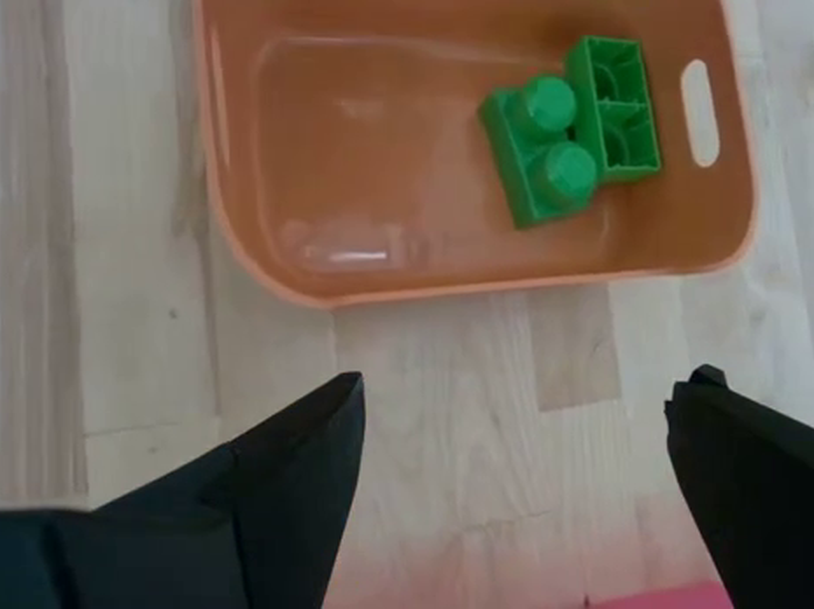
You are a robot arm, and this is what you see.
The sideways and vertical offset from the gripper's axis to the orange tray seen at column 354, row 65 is 5.6 centimeters left and 6.3 centimeters up.
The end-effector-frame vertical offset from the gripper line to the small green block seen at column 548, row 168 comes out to 2.1 centimeters up.
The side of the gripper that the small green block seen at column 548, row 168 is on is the right.
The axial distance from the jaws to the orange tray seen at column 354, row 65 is 18.0 centimeters.
